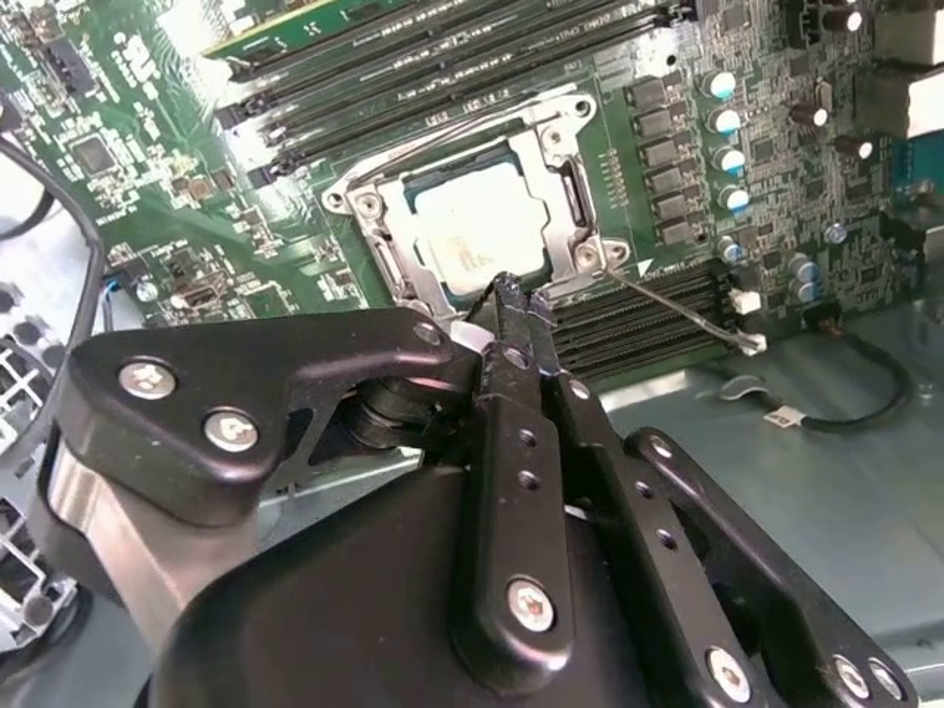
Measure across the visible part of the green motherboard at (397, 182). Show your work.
Physical size ≈ 30.2 cm
Endpoints: (70, 182), (890, 182)
Apparent size = 890 − 70 = 820 px
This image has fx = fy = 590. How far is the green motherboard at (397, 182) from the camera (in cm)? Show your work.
Depth = focal length × physical size ÷ apparent size = 590 × 30.2 ÷ 820 = 21.7 cm
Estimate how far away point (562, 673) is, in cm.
6.3
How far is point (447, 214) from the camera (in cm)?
21.1
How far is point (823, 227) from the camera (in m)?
0.224
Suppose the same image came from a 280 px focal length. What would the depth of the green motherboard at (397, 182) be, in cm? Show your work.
Depth = focal length × physical size ÷ apparent size = 280 × 30.2 ÷ 820 = 10.3 cm
